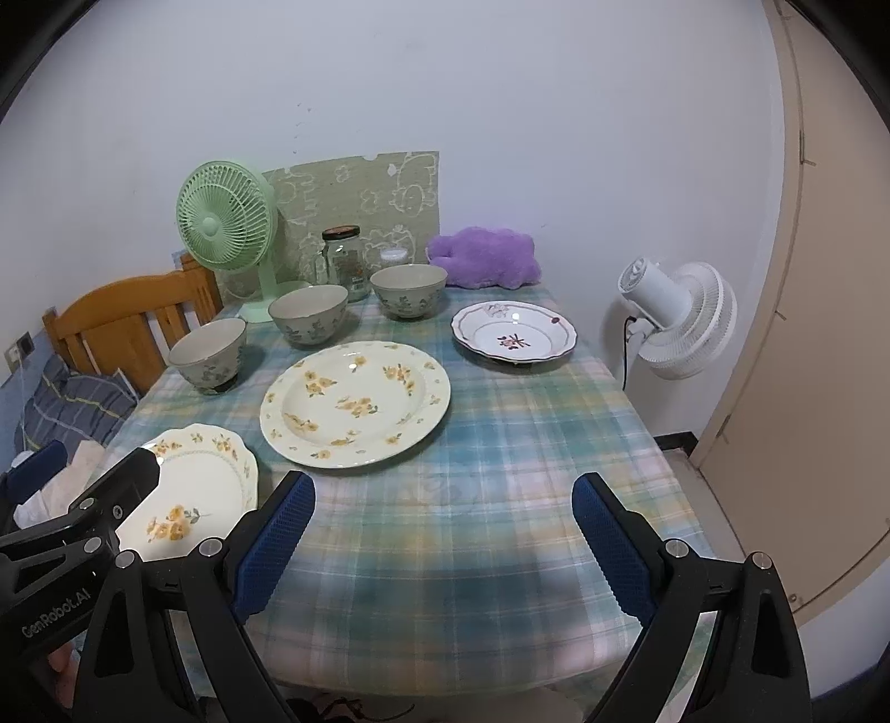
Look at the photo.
In the camera's view, should the gripper head left or right to get from the white fan at (678, 317) to the purple flower at (486, 258)?
=> left
After the wrist spins the camera half a turn around its viewing axis, where would the purple flower at (486, 258) be relative to the white fan at (678, 317): left or right?
=> right
